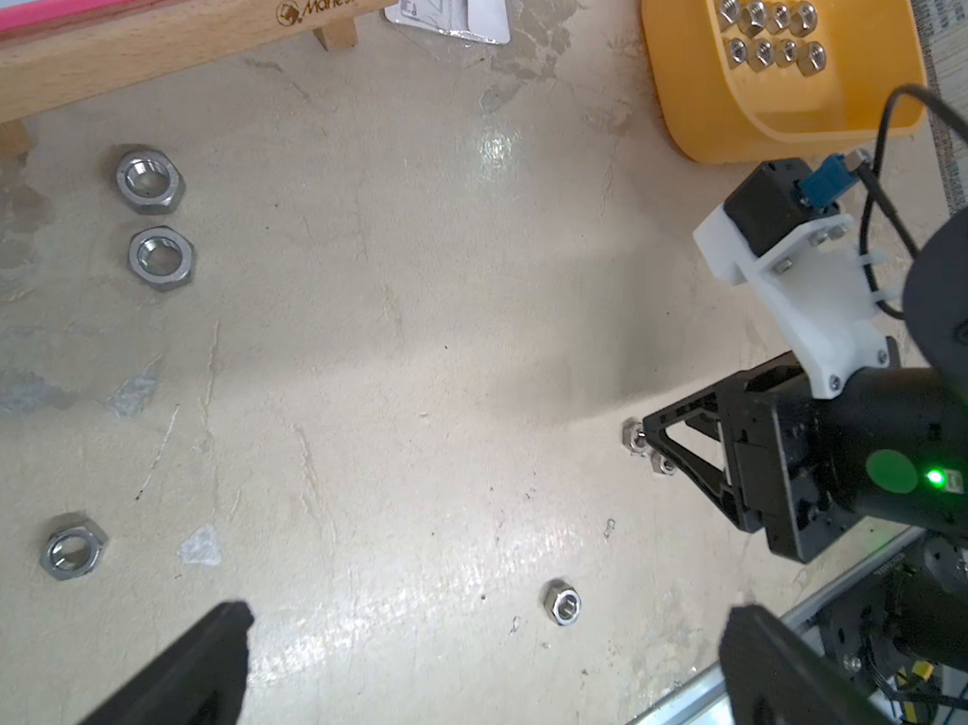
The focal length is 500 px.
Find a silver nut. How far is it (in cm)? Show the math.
Position in the image: (146, 174)
Edge pixels: (149, 149), (149, 213)
Size in pixels = 213 - 149 = 64 px
True size ~ 2.6 cm
Depth = focal length * true size / size in pixels = 500 * 2.6 / 64 = 20.3 cm
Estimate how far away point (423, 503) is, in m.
0.262
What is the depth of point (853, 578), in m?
0.397
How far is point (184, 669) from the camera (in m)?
0.077
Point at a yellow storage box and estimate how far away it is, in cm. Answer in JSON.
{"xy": [740, 113], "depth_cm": 30.0}
